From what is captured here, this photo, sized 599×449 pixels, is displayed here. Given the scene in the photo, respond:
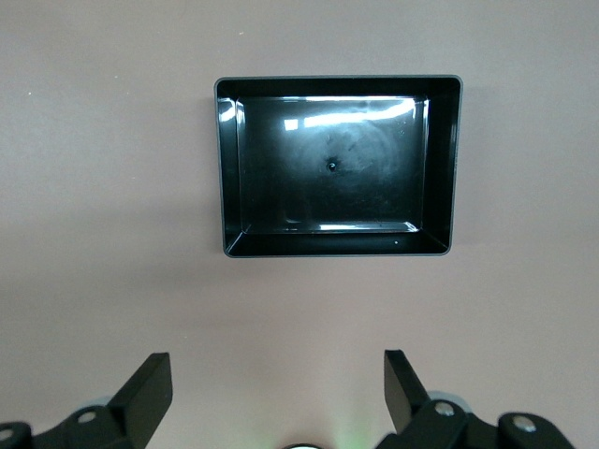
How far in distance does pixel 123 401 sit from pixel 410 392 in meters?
0.092

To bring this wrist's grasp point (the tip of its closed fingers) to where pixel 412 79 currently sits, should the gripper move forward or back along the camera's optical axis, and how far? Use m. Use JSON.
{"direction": "forward", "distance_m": 0.304}

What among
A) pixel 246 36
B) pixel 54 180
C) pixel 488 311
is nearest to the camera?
pixel 246 36

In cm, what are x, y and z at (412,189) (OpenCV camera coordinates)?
(17.9, -5.9, 58.6)

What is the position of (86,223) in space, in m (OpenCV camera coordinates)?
(-0.359, -0.005, 0.600)

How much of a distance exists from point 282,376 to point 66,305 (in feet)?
1.321

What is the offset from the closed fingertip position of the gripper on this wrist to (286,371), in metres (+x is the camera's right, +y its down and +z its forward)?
(-0.017, 0.206, 0.494)

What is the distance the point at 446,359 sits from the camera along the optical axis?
25.58 inches

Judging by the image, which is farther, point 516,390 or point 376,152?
point 516,390

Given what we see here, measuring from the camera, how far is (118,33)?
21.19 inches

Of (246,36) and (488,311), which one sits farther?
(488,311)

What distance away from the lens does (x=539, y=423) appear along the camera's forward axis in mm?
93

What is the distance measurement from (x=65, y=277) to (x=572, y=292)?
0.878 m

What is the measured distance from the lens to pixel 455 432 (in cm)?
9.4

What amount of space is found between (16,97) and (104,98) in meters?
0.137

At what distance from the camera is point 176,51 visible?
0.543m

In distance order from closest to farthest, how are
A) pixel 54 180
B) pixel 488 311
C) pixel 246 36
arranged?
1. pixel 246 36
2. pixel 54 180
3. pixel 488 311

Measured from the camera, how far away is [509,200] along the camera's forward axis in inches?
23.14

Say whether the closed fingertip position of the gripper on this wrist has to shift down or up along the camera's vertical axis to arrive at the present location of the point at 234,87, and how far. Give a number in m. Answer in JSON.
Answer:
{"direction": "up", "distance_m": 0.252}

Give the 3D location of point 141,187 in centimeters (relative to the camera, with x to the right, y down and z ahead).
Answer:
(-26.1, -6.3, 58.8)

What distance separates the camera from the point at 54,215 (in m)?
0.597

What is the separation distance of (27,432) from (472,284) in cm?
63.8

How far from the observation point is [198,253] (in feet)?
2.006

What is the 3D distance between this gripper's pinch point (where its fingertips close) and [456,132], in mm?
431

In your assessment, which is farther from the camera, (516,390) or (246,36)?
(516,390)

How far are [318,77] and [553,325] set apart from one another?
586 mm

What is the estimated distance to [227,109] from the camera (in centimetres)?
52.7
